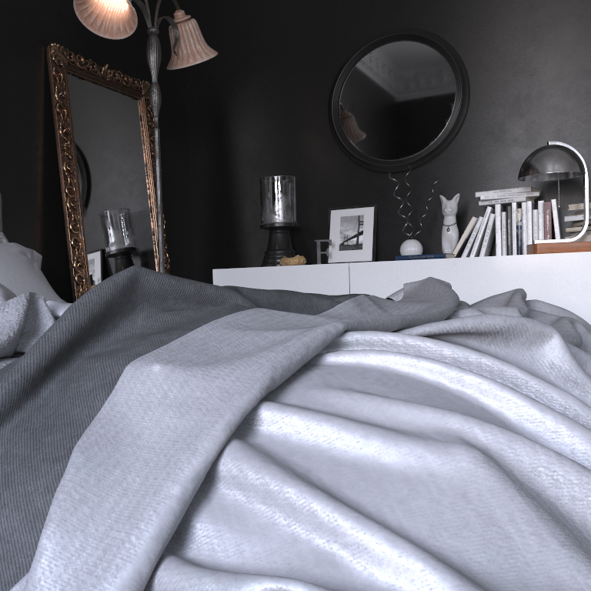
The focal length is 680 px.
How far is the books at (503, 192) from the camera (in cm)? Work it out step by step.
Edges: (475, 195), (540, 190)
Actual span ≈ 38.1 cm
Apparent span = √((540 - 475)² + (195 - 190)²) = 65 px
Distance = focal length · actual span / apparent span = 680 · 38.1 / 65 = 398.6 cm
